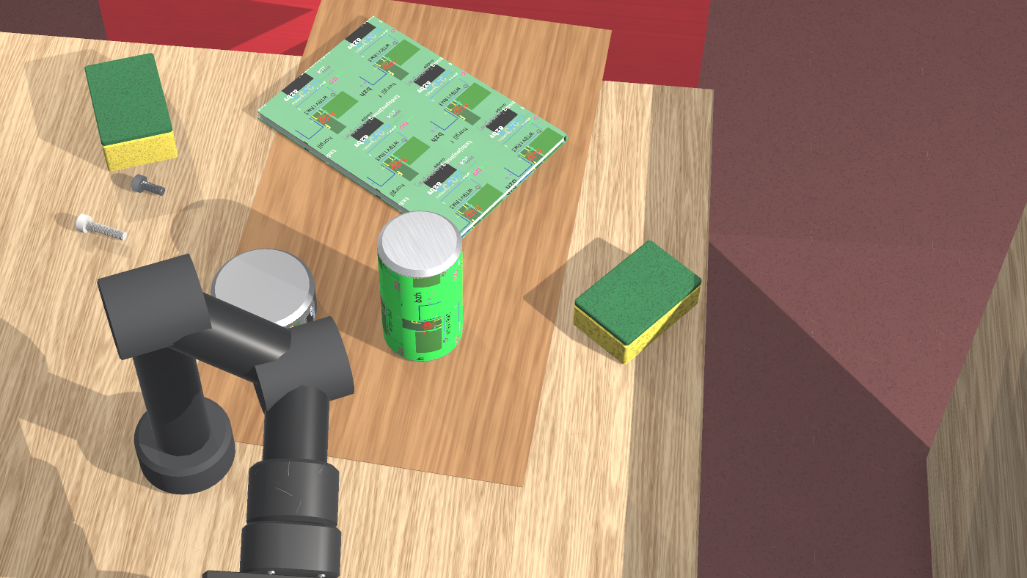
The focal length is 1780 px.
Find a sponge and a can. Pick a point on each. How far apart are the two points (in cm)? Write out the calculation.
Sponge: at (130, 111), depth: about 156.4 cm
Can: at (268, 286), depth: about 145.9 cm
Gap in the image plane: about 20.4 cm
Depth gap = 156.4 - 145.9 = 10.5 cm
Straight-line distance = sqrt(gap in the image plane^2 + depth gap^2) = sqrt(20.4^2 + 10.5^2) = 22.9 cm
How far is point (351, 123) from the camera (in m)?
1.601
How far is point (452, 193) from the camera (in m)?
1.555
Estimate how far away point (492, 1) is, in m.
2.041
